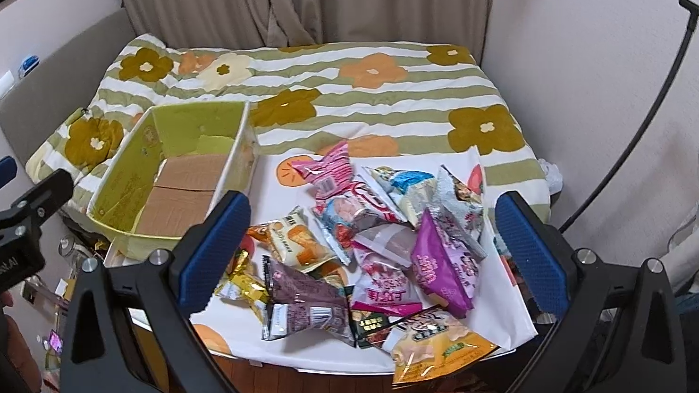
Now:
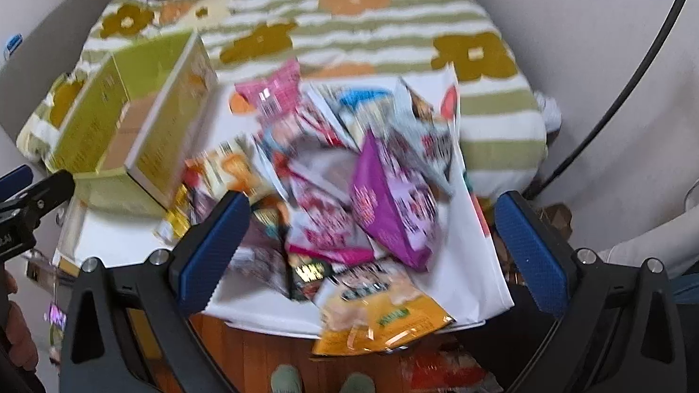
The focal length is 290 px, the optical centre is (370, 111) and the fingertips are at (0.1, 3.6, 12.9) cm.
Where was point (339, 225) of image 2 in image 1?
[398, 284]
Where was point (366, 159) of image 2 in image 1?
[426, 234]
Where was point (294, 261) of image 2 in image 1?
[356, 315]
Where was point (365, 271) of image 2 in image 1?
[425, 319]
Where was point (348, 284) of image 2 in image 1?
[416, 328]
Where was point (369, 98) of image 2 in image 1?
[416, 180]
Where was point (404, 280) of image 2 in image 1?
[456, 323]
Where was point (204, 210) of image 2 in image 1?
[281, 276]
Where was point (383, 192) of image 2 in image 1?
[442, 258]
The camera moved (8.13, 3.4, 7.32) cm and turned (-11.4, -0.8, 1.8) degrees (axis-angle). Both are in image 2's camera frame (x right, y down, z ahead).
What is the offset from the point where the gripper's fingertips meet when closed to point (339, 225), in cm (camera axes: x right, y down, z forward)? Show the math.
Same point in image 1: (398, 284)
Lens distortion: too large to triangulate
Depth by eye: about 29.6 cm
Right of the camera: about -3.4 cm
Down from the camera: about 12.3 cm
From the fingertips = (right, down, depth) - fingertips = (-3.4, 12.3, 29.6) - (0.1, 3.6, 12.9) = (-3.5, 8.7, 16.7) cm
Between the fingers? no
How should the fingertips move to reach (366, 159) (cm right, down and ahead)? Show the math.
Same point in image 1: (426, 234)
Lens distortion: too large to triangulate
Depth by eye: about 28.2 cm
Right of the camera = (x - centre x) * depth / focal length = (366 - 370) * 28.2 / 290 = -0.4 cm
Down from the camera = (y - centre y) * depth / focal length = (159 - 111) * 28.2 / 290 = 4.7 cm
From the fingertips = (right, down, depth) - fingertips = (-0.4, 4.7, 28.2) - (0.1, 3.6, 12.9) = (-0.5, 1.1, 15.3) cm
Between the fingers? no
